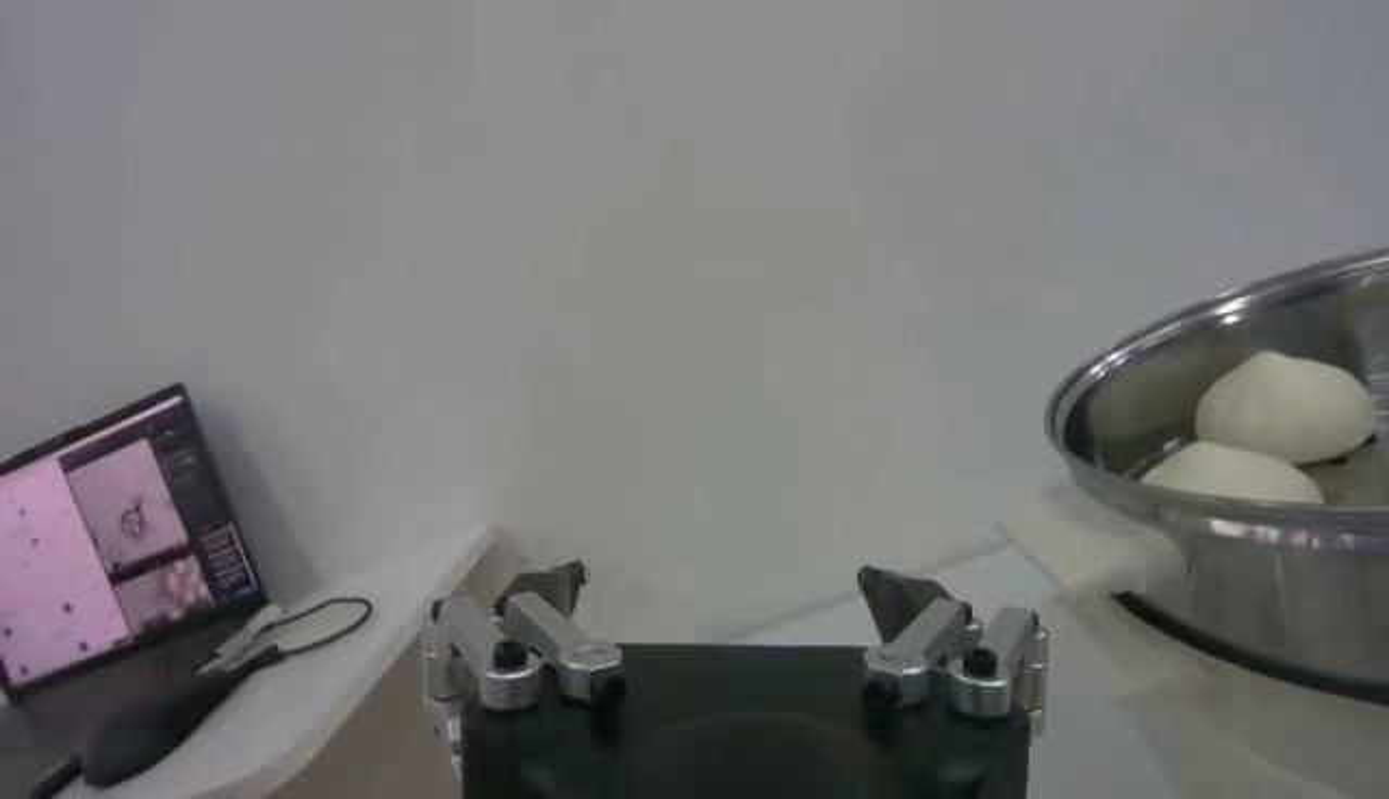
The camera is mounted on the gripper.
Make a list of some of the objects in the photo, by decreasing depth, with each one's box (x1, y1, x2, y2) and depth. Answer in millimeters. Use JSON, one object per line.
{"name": "laptop", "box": [0, 384, 265, 797], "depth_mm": 741}
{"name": "black rubber bulb", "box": [80, 647, 282, 788], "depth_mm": 483}
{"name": "white steamed bun", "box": [1196, 352, 1376, 465], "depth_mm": 365}
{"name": "white steamed bun", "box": [1142, 441, 1324, 504], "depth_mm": 323}
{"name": "metal steamer pot", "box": [1046, 250, 1389, 701], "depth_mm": 246}

